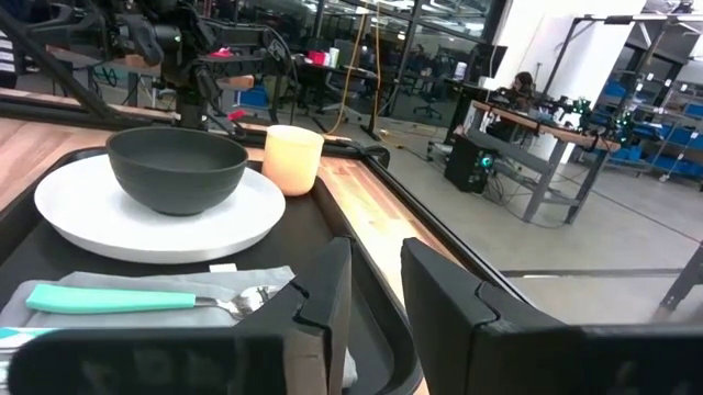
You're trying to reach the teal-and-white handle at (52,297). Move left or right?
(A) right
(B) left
B
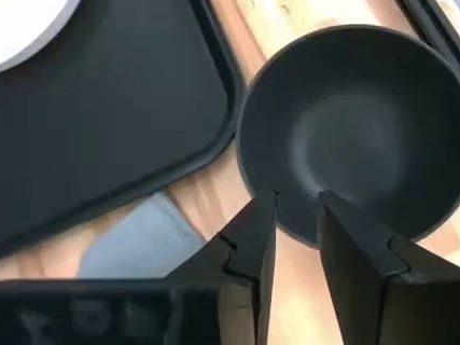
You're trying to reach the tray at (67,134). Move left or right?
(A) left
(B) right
A
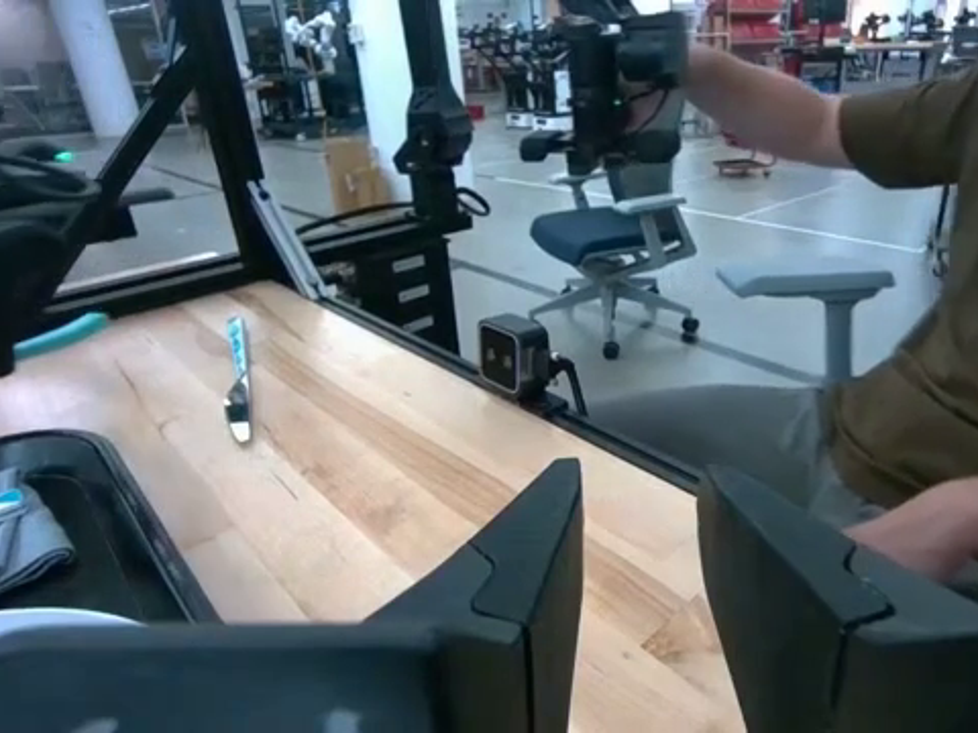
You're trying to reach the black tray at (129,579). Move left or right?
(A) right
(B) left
B
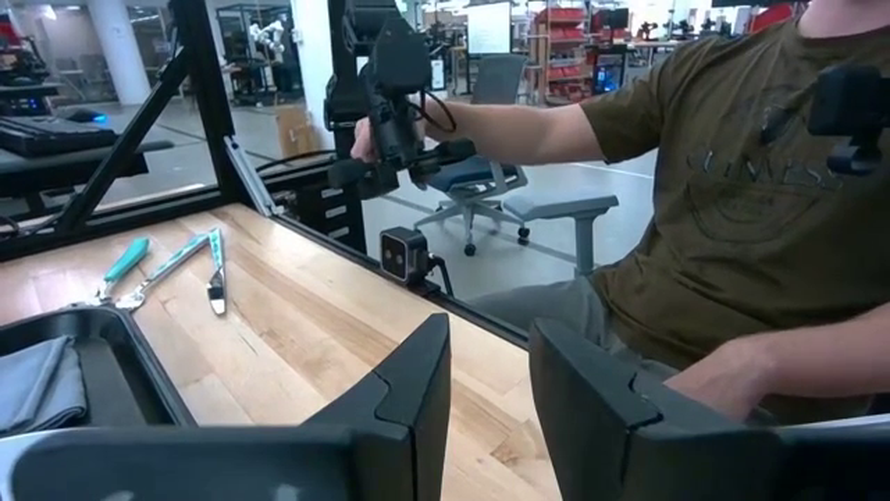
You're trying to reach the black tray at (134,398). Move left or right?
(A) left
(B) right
A
